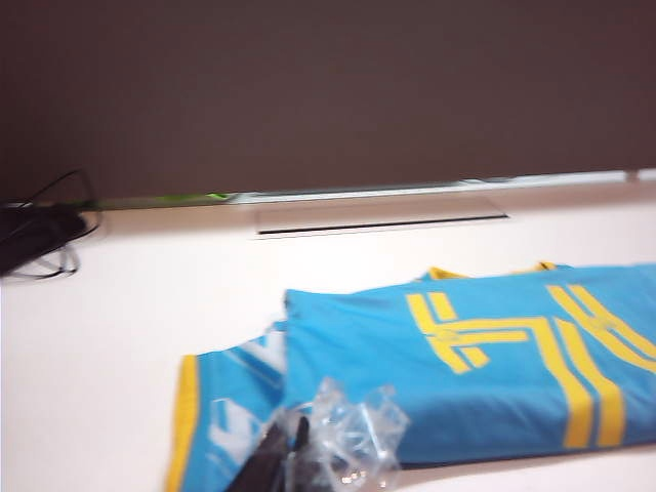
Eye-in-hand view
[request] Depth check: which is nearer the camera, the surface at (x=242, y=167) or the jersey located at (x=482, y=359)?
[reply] the jersey located at (x=482, y=359)
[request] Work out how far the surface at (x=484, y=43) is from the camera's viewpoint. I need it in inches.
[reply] roughly 27.0 in
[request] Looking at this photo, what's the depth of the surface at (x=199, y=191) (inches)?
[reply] roughly 28.5 in
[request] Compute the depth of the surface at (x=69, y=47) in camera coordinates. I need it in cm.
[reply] roughly 60.1 cm
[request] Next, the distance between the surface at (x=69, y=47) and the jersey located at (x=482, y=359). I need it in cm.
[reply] roughly 62.0 cm
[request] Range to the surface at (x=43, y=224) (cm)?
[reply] roughly 60.9 cm
